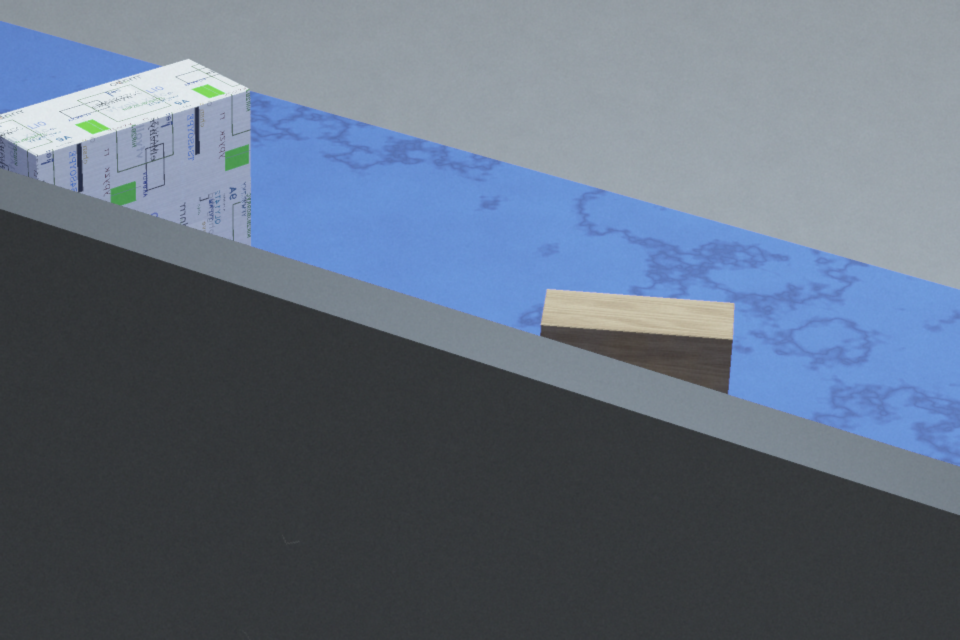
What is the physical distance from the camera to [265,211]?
195.2 cm

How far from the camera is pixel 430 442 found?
0.688m

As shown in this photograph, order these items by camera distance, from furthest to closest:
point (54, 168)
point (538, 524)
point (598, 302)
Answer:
point (54, 168) > point (598, 302) > point (538, 524)

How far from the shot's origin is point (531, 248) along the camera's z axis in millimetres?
1914

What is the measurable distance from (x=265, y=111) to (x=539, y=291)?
0.353m

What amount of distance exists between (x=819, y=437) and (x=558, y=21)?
3959 millimetres

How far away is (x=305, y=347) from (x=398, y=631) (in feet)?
0.265

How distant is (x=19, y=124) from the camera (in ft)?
5.312

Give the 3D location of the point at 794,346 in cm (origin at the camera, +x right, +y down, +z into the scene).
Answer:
(20.5, 1.7, 179.9)

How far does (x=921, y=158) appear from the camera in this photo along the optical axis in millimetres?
4124

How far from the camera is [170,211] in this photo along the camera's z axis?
1670 millimetres

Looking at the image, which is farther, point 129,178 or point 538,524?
point 129,178

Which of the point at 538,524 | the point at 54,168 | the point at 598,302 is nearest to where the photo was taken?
the point at 538,524

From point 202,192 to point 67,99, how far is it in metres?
0.099

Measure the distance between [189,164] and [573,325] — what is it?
1.731 ft

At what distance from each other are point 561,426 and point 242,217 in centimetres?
106.6

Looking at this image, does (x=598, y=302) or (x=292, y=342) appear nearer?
(x=292, y=342)

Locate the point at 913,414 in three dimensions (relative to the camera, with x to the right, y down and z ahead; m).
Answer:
(0.271, 0.059, 1.724)

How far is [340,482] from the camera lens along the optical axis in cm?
71.0

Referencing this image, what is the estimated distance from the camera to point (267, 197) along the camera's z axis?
1973 mm

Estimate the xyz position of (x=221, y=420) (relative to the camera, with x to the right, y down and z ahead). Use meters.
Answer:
(-0.068, 0.026, 0.724)

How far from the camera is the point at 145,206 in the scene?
65.13 inches

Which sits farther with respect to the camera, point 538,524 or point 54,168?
point 54,168
